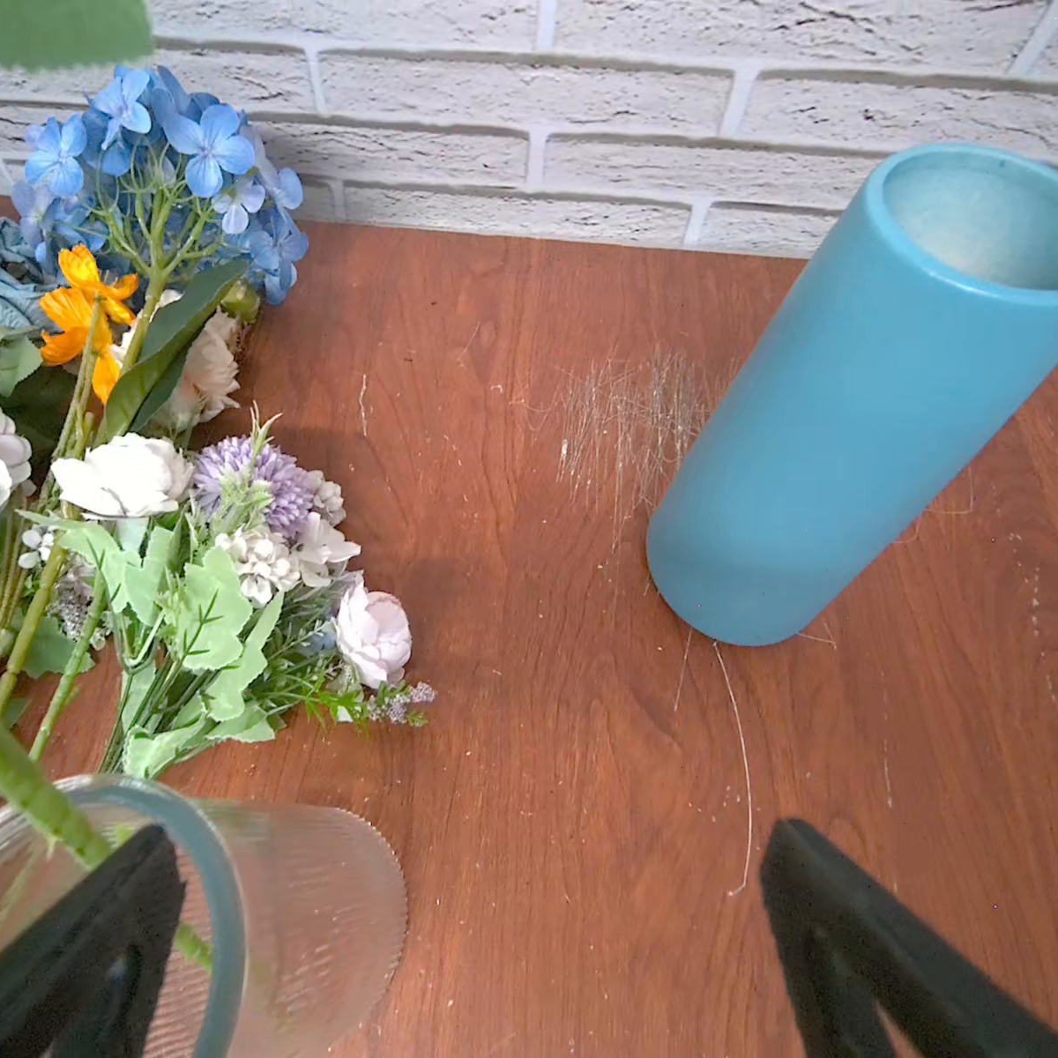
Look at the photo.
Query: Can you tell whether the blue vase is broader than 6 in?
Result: No
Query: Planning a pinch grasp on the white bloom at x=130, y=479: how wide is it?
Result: About 1.4 in
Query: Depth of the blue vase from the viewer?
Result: About 10.1 in
